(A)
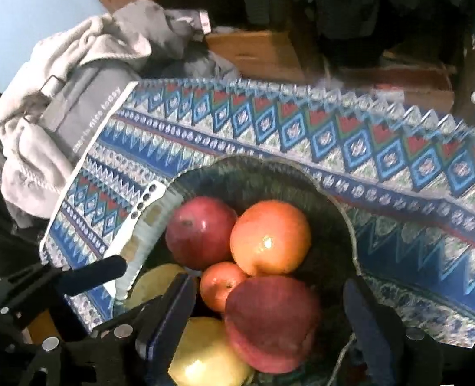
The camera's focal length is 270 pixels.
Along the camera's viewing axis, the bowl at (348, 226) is 16.8 centimetres out.
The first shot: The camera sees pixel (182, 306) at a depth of 9.7 centimetres.
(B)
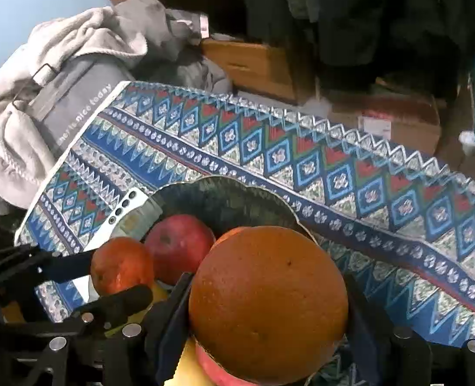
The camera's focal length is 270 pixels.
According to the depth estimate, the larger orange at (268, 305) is 7.6 centimetres from the camera.
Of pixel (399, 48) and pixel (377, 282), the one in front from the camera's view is pixel (377, 282).
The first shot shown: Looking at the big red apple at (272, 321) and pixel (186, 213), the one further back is pixel (186, 213).
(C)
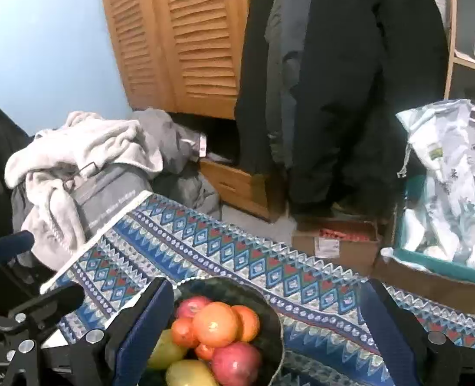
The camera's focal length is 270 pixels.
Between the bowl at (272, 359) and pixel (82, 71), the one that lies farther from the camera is pixel (82, 71).
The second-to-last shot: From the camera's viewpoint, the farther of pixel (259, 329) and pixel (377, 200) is pixel (377, 200).
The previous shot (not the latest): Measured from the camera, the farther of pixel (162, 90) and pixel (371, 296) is pixel (162, 90).
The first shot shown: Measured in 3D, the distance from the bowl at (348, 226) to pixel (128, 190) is 32.5 centimetres.
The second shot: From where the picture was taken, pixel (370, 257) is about 20.3 centimetres away.
